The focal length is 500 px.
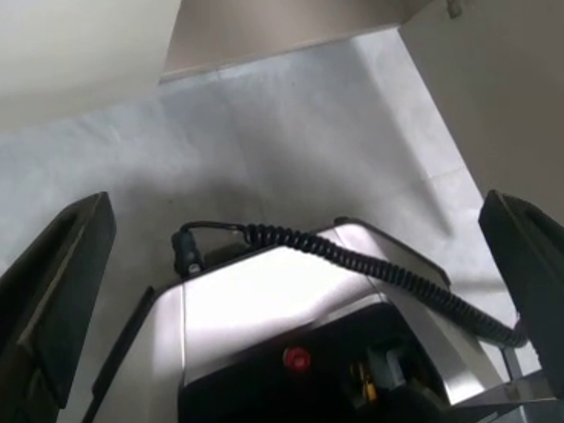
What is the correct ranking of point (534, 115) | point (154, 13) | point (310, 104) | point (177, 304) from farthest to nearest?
point (310, 104), point (534, 115), point (177, 304), point (154, 13)

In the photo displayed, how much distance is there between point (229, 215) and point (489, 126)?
0.38 meters

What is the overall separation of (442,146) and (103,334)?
632 millimetres

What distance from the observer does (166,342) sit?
47.1 cm

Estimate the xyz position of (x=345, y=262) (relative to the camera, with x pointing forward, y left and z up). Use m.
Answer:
(0.529, -0.066, -0.054)

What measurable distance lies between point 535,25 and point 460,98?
15.4 cm

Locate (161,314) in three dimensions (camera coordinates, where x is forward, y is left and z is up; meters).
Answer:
(0.475, 0.117, -0.100)

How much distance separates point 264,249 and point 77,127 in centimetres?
32.8

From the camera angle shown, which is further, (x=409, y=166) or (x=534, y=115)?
(x=409, y=166)

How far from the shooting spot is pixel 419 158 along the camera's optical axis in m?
0.86

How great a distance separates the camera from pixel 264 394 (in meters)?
0.49

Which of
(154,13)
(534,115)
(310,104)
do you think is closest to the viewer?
(154,13)

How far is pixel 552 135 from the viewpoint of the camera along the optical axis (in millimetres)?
606

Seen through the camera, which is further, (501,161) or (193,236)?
(501,161)

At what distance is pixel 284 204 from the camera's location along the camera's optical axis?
77.5 cm

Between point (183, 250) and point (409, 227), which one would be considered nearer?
point (183, 250)

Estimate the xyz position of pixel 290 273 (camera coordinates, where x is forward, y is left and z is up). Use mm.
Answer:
(517, -8, -64)

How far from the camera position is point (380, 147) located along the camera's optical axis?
83.9 cm

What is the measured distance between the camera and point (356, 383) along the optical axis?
1.658ft

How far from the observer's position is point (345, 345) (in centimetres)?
51.6

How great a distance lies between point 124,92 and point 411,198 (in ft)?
1.75

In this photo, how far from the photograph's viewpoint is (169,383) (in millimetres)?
464

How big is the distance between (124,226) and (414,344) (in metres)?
0.41
